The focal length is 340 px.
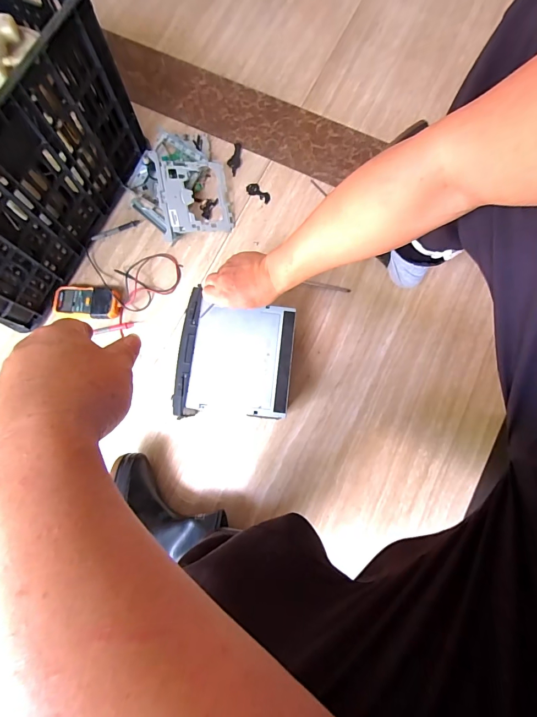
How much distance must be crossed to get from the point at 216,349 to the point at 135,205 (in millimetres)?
415

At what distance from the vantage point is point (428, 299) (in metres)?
0.681

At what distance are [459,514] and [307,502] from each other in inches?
10.43

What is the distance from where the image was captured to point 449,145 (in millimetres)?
270

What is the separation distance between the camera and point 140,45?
0.831 metres

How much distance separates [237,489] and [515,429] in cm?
44.0

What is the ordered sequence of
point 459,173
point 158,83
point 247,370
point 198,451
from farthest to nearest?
point 158,83 → point 198,451 → point 247,370 → point 459,173

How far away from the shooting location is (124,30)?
2.763 feet

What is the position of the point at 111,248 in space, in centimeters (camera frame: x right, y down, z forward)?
(-33.3, -23.3, 72.5)

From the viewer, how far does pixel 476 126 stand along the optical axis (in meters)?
0.253

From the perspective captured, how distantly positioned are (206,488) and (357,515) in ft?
0.896

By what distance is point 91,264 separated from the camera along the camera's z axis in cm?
71.2

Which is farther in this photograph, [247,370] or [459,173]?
[247,370]

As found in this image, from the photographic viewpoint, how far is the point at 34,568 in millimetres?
113

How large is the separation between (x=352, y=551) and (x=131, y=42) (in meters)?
1.225

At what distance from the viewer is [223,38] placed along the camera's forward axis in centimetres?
81.5

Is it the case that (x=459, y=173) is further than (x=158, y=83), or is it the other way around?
(x=158, y=83)

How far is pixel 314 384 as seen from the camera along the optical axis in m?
0.651

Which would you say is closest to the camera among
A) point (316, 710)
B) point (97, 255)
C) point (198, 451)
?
point (316, 710)

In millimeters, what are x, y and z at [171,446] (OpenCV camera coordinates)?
(-181, 163, 635)

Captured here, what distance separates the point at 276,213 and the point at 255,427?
447 millimetres

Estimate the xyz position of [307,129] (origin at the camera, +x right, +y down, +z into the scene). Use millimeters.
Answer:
(87, -517, 769)

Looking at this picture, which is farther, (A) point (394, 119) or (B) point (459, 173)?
(A) point (394, 119)
